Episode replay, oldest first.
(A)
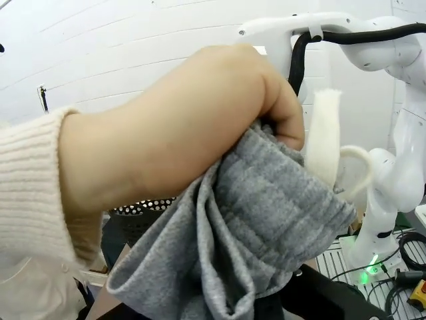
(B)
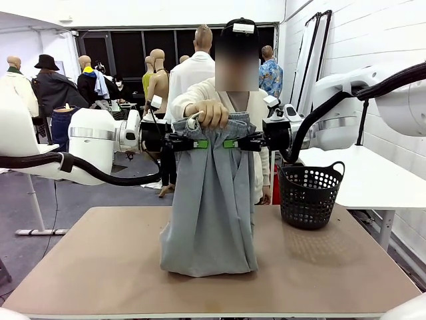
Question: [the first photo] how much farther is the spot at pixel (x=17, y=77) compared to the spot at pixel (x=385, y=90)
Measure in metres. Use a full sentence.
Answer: The front-to-back separation from the spot at pixel (x=385, y=90) back to the spot at pixel (x=17, y=77) is 0.35 meters.

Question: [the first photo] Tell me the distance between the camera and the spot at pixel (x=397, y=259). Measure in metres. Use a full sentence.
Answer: The spot at pixel (x=397, y=259) sits 0.64 meters from the camera.

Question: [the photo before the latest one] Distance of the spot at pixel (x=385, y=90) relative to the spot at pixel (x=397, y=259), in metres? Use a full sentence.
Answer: The real-world distance between the spot at pixel (x=397, y=259) and the spot at pixel (x=385, y=90) is approximately 1.32 meters.

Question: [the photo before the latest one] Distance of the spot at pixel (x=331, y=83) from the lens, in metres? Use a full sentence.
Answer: The spot at pixel (x=331, y=83) is at a depth of 1.49 meters.

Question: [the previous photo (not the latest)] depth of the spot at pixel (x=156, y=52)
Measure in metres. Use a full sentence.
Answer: The depth at the spot at pixel (x=156, y=52) is 1.58 meters.

